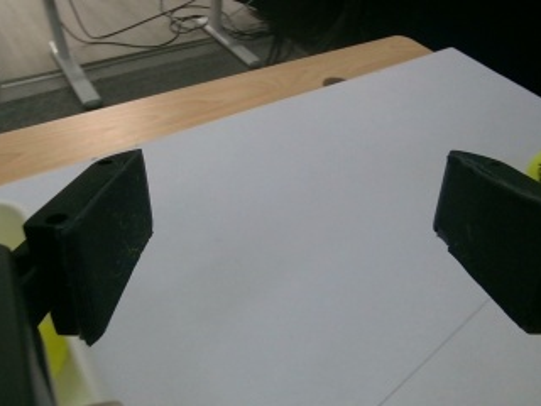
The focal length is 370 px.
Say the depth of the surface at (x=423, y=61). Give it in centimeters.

57.4

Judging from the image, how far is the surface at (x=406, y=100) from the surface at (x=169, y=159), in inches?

12.7

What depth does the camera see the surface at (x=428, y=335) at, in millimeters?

266

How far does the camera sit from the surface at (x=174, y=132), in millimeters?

381

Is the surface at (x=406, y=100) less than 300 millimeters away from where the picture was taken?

no

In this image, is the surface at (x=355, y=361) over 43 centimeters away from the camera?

no

